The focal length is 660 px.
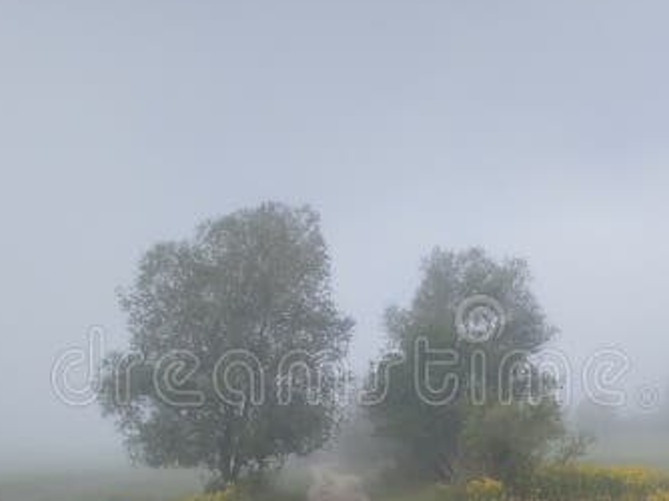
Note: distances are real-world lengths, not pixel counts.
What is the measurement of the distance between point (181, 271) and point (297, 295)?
19.5 feet

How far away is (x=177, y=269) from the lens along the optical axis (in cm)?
3370

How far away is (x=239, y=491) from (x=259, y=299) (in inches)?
376

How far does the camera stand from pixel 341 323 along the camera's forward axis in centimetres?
3514

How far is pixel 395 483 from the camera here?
38739 mm

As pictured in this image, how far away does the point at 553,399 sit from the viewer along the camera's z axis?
2823cm

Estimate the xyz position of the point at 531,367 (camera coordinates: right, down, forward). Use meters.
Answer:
(11.26, 7.01, 36.50)

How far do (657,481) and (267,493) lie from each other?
1962cm

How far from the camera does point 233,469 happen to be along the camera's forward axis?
33.4 metres

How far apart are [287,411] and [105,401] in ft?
30.2

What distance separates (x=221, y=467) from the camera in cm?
3340

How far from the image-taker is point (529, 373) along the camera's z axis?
119 ft

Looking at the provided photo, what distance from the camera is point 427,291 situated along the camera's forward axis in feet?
141

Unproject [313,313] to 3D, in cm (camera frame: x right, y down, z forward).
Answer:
(-103, 371, 3453)

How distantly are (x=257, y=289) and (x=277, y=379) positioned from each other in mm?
4688

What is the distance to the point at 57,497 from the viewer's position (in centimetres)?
4377

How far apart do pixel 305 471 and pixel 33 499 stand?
3434 centimetres

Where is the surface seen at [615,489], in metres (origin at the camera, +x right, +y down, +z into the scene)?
(9.82, 8.50, 21.63)
